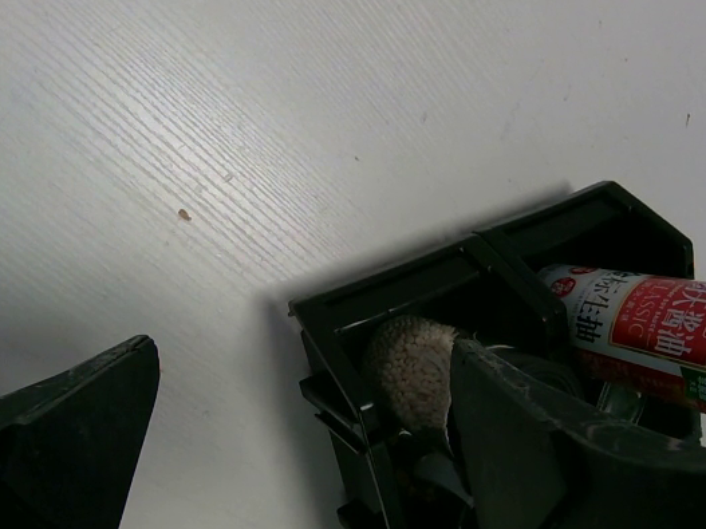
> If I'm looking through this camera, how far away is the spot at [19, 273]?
~22.4 cm.
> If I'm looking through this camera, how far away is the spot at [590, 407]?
~9.4 cm.
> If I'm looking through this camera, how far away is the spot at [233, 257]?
~27.1 cm.
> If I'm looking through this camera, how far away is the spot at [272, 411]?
~29.1 cm.
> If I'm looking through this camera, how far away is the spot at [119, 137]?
~23.9 cm.
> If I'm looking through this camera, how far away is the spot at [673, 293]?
~26.6 cm.
